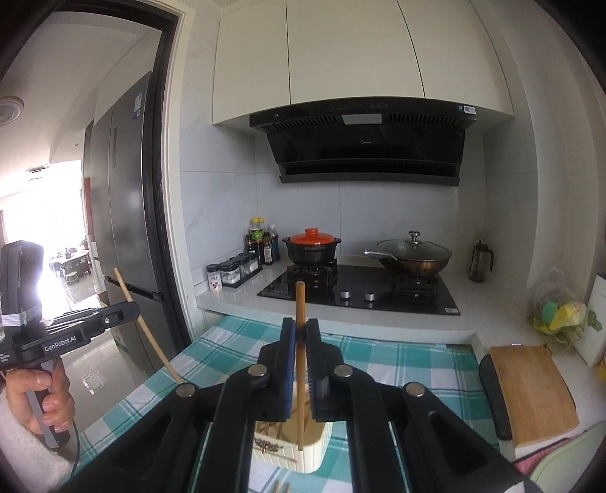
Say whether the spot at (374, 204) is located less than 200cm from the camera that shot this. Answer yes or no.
Yes.
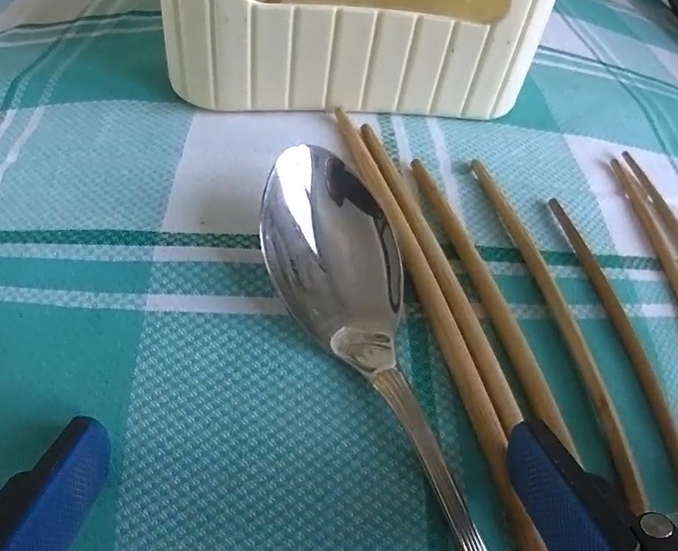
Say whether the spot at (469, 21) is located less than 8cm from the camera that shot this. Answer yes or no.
No.
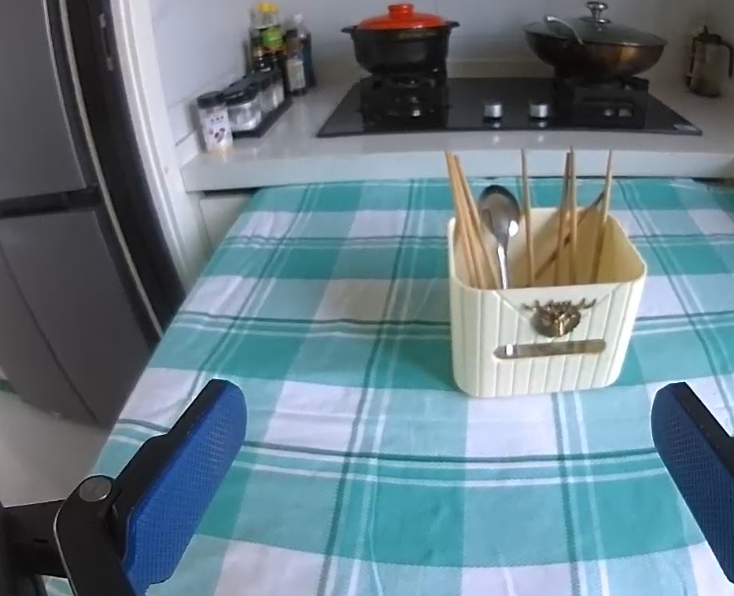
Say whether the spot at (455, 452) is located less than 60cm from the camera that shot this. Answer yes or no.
Yes.
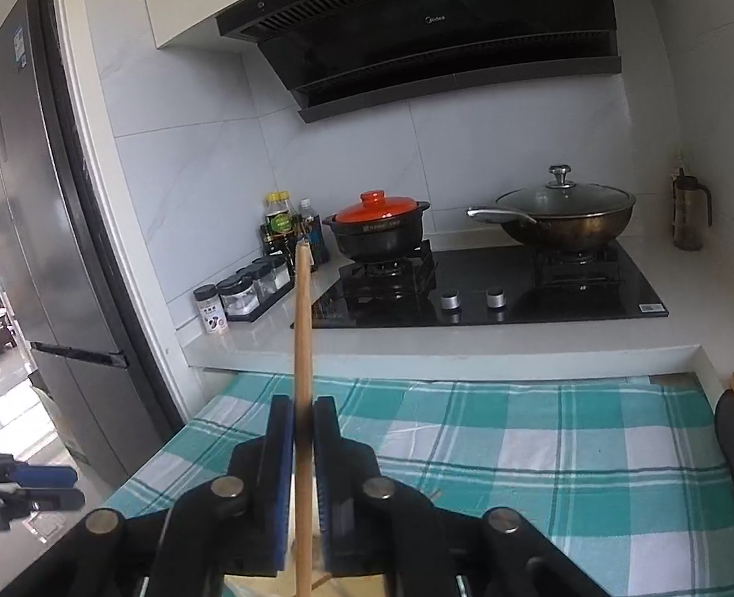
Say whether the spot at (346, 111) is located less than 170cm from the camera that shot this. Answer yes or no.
Yes.
